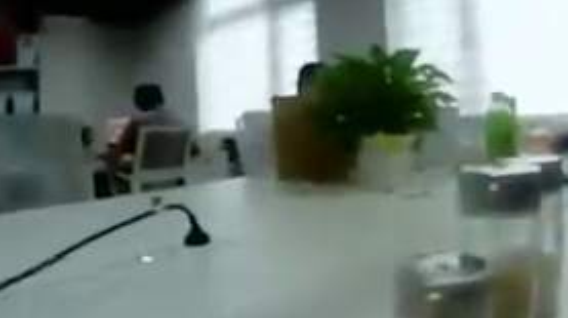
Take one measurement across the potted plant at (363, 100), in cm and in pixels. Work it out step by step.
Real span ≈ 30.2 cm
Edges: (320, 74), (418, 135)
Span in pixels = sqrt((418 - 320)^2 + (135 - 74)^2) = 115 px
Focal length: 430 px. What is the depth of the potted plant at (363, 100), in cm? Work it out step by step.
Depth = focal length * real span / span in pixels = 430 * 30.2 / 115 = 112.9 cm
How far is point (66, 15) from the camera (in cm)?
437.6
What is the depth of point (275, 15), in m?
3.638
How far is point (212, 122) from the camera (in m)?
4.284
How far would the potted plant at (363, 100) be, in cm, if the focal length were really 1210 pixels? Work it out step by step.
Depth = focal length * real span / span in pixels = 1210 * 30.2 / 115 = 317.8 cm
